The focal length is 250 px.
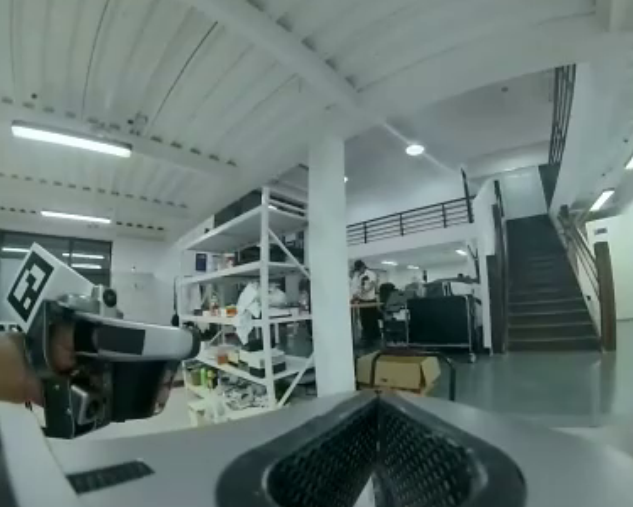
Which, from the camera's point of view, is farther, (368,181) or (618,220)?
(368,181)

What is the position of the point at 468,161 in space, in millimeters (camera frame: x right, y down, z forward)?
(4704, -3058, 6981)

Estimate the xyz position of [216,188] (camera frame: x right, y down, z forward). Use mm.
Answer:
(-1524, -976, 3889)

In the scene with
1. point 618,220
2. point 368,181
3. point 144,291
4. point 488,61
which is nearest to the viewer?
point 488,61

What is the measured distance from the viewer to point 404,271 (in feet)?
28.541

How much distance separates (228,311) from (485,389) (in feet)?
7.760

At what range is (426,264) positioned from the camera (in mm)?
8103

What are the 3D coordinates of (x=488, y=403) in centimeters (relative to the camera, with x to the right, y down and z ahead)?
(120.3, 110.6, 140.3)

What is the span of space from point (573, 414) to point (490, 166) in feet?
26.771

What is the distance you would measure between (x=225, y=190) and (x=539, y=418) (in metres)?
4.267

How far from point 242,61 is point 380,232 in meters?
7.546

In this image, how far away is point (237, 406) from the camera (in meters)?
2.113

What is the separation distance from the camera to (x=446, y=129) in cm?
590.8

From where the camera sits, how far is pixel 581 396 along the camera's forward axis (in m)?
1.037

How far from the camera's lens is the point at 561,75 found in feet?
6.417

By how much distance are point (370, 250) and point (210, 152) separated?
20.743ft

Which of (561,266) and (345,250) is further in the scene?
(561,266)

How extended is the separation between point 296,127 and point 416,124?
468.7 cm

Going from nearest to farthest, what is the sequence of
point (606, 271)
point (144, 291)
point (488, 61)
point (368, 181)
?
1. point (488, 61)
2. point (606, 271)
3. point (144, 291)
4. point (368, 181)

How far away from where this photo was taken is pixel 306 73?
166.1cm

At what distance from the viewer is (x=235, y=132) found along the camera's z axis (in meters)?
2.672

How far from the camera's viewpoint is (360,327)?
4.797 m
